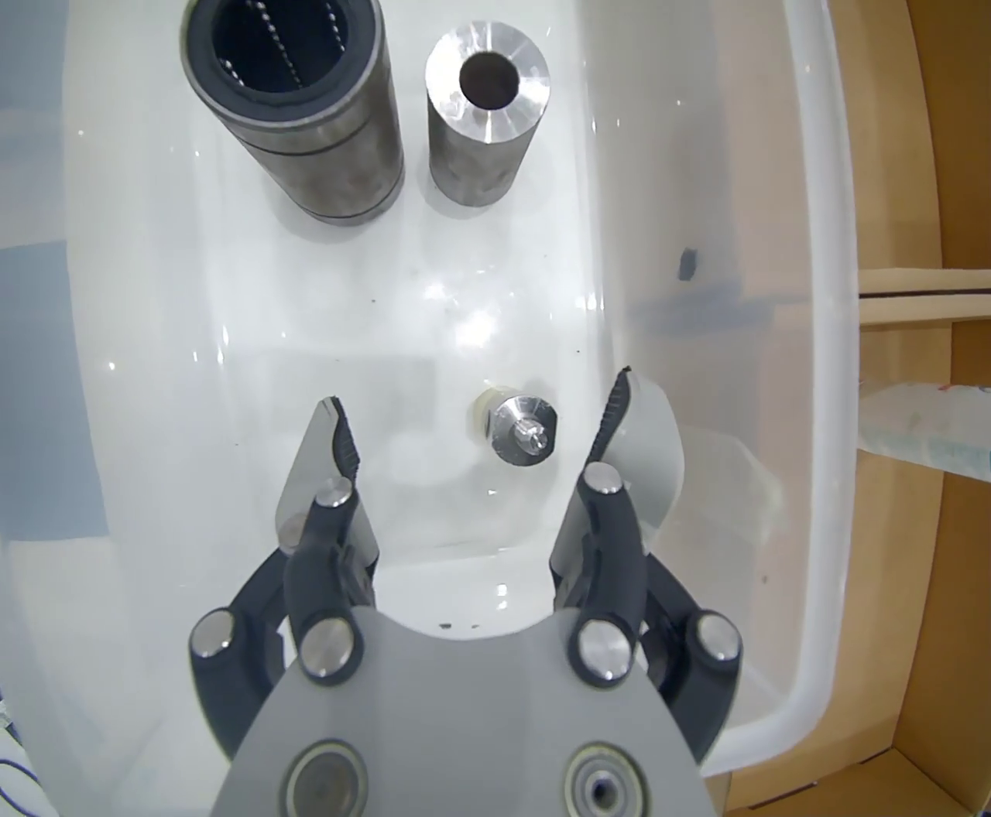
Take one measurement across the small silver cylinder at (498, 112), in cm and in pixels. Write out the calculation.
Actual size ~ 3.6 cm
Edges: (428, 116), (543, 111)
Apparent size = sqrt((543 - 428)**2 + (116 - 111)**2) = 115 px
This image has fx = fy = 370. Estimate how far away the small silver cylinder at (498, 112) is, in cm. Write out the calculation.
Depth = focal length * actual size / apparent size = 370 * 3.6 / 115 = 11.6 cm
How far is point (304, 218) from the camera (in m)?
0.154
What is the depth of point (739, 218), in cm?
9.7
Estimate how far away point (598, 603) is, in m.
0.064
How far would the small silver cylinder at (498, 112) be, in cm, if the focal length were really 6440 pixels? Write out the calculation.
Depth = focal length * actual size / apparent size = 6440 * 3.6 / 115 = 201.6 cm
